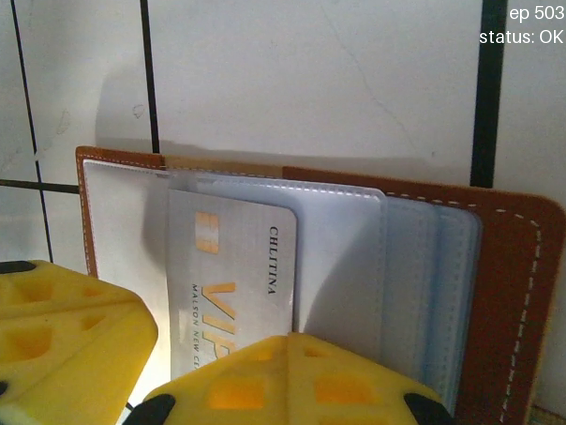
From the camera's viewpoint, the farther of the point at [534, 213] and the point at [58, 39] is the point at [58, 39].
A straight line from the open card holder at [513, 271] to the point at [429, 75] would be 4.0 cm long.
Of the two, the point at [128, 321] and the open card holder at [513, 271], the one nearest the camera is the open card holder at [513, 271].
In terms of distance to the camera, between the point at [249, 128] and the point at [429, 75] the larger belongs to the point at [249, 128].
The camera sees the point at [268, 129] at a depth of 9.7 cm.
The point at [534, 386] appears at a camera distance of 6.7 cm.
